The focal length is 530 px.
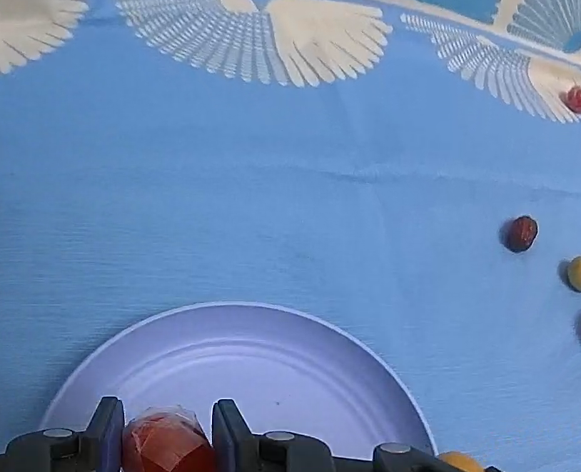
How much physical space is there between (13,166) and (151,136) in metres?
0.10

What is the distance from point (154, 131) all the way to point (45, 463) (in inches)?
12.75

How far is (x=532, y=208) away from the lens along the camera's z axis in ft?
1.37

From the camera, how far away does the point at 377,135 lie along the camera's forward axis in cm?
42.3

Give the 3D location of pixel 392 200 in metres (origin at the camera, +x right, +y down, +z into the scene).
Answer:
(0.075, -0.026, 0.383)

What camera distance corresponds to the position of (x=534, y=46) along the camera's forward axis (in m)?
0.59

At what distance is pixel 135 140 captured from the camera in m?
0.37

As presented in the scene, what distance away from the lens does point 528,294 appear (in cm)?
36.0

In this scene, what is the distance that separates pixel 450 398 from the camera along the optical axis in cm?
29.6

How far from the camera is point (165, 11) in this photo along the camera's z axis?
0.46m

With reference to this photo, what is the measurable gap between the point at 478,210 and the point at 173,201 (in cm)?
23.2

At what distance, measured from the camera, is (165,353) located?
0.845 ft

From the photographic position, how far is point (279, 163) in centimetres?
38.0

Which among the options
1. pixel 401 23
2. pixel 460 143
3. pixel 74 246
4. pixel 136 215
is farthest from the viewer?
pixel 401 23

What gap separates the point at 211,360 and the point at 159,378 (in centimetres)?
2.9

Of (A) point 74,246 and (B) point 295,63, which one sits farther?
(B) point 295,63

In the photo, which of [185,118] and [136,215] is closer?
[136,215]

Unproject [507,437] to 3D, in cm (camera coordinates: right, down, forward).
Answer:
(13.7, 11.5, 28.7)

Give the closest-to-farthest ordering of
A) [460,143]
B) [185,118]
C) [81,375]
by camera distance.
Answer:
[81,375] → [185,118] → [460,143]

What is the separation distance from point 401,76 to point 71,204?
32.4 cm

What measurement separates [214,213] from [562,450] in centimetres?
27.5

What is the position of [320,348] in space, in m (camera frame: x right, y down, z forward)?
(0.017, 0.058, 0.275)

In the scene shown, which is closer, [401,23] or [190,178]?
[190,178]
